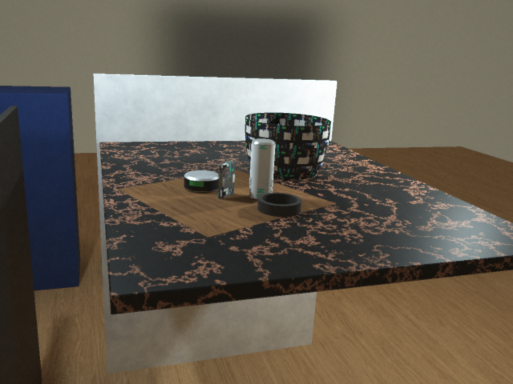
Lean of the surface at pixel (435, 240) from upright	90°
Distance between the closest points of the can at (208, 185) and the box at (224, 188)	3 centimeters
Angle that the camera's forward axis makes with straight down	73°
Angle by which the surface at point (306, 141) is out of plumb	3°
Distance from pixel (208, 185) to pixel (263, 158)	15 centimeters
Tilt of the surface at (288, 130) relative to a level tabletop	90°
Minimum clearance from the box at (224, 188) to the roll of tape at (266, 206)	9 centimeters
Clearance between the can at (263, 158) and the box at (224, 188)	4 centimeters
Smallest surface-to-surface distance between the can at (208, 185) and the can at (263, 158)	8 centimeters
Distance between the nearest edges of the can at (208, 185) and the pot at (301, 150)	15 centimeters
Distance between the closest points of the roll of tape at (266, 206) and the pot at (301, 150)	19 centimeters
